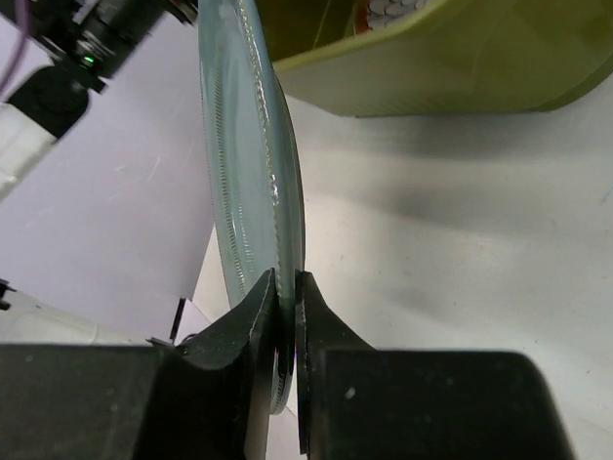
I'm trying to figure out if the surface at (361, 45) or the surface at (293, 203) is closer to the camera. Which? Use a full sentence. Looking at the surface at (361, 45) and the surface at (293, 203), the camera sits closer to the surface at (293, 203).
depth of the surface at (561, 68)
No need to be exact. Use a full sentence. The estimated depth of the surface at (561, 68) from the camera is 10 inches.
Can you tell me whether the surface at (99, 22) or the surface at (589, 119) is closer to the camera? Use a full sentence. The surface at (99, 22) and the surface at (589, 119) differ in depth, and the closer of them is the surface at (589, 119).
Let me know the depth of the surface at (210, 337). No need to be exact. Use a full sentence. The photo places the surface at (210, 337) at a depth of 3 inches.
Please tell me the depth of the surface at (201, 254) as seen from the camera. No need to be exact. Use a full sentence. The z-distance from the camera to the surface at (201, 254) is 35 inches.
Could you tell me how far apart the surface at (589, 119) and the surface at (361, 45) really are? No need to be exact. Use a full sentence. The estimated distance from the surface at (361, 45) to the surface at (589, 119) is 7 inches.
